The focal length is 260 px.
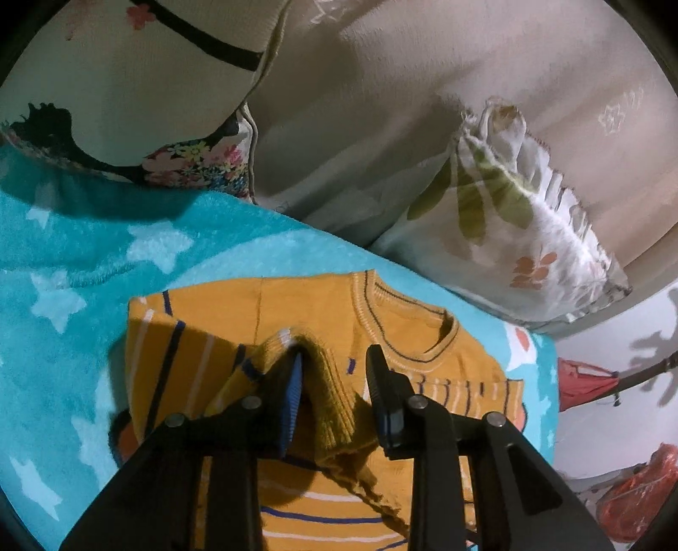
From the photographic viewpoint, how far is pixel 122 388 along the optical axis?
0.122 meters

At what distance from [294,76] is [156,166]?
126 millimetres

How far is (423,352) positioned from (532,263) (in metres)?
0.161

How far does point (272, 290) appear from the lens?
194mm

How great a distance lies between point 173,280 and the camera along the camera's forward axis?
16.9cm

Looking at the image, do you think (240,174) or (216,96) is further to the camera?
(240,174)

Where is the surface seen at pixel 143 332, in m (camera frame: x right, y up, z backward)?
(-0.111, -0.028, -0.118)

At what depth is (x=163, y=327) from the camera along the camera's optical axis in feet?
0.409

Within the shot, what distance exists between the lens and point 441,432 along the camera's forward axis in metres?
0.061

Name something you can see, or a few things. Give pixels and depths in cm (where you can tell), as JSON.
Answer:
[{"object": "ribbed sleeve cuff", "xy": [326, 382], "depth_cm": 10.6}, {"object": "floral pillow", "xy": [126, 84]}, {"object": "small mustard-yellow striped sweater", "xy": [296, 313], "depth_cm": 19.8}, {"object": "leaf-print pillow", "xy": [530, 237], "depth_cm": 19.9}, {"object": "turquoise blanket", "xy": [84, 254]}]

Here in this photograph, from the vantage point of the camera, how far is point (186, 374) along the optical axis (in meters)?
0.122

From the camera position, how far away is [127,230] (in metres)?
0.158

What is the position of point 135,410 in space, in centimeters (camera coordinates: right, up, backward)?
(-11.3, -7.2, -10.2)

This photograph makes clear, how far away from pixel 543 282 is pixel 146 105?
1.346 ft

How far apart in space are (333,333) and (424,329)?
0.388 ft

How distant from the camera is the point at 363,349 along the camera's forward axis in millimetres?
215

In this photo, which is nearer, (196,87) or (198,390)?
(196,87)

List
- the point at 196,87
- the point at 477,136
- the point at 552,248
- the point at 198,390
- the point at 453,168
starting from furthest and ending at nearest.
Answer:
the point at 552,248
the point at 453,168
the point at 477,136
the point at 198,390
the point at 196,87
